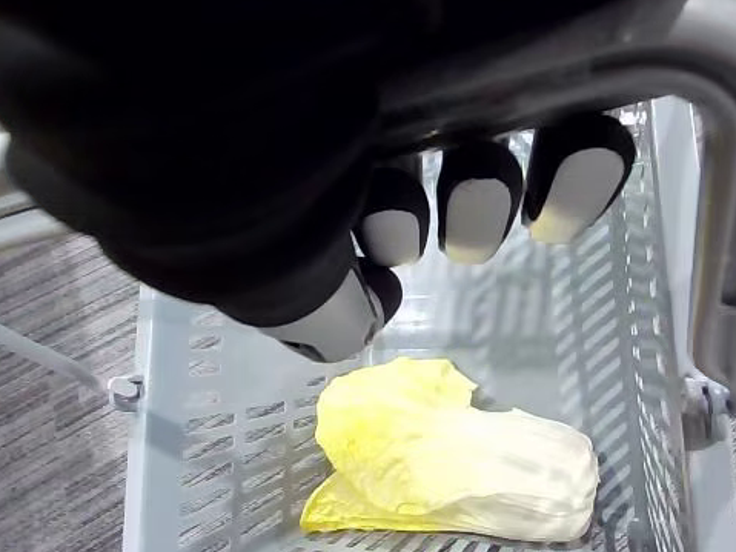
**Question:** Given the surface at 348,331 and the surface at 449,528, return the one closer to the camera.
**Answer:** I'd say the surface at 348,331.

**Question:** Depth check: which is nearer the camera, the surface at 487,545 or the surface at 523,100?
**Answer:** That's the surface at 523,100.

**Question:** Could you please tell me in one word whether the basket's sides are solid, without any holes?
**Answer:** Slotted

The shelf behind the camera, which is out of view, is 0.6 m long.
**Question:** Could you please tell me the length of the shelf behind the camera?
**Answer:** 0.6 m

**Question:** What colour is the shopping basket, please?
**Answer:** Light grey

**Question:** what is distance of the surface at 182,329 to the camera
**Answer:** The depth is 25.8 cm.

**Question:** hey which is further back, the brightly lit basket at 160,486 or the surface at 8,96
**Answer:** It would be the brightly lit basket at 160,486.

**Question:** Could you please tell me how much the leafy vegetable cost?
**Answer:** I'm sorry, but I can't tell its price from the photo.

